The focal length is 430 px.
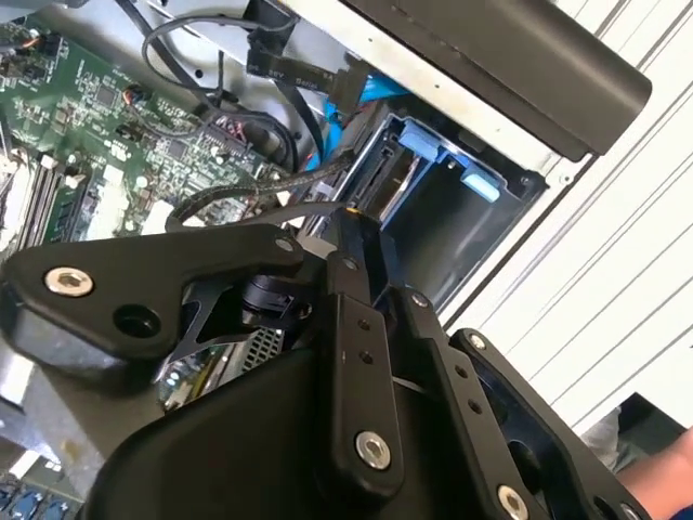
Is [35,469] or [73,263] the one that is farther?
[35,469]

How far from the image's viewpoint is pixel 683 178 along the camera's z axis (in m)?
0.315

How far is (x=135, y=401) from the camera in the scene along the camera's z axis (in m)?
0.068

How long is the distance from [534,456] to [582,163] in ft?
0.368

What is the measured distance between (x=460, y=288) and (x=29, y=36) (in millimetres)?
328

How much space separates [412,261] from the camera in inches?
10.05

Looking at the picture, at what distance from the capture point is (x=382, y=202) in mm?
193

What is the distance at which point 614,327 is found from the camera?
0.376 meters

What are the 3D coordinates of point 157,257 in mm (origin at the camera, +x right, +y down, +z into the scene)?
(-37, 0, 84)

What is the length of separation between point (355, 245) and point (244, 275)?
0.167 ft

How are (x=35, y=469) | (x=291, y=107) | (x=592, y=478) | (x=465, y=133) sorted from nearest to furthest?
(x=592, y=478), (x=465, y=133), (x=291, y=107), (x=35, y=469)

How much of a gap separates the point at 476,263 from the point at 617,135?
7.2cm

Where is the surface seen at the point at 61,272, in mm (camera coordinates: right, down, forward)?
(-46, 2, 70)

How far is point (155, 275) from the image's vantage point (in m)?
0.079

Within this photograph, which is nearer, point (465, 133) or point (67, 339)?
point (67, 339)

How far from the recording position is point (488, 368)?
110mm

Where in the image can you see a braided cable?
[261,192]

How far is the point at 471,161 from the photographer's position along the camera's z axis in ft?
0.590
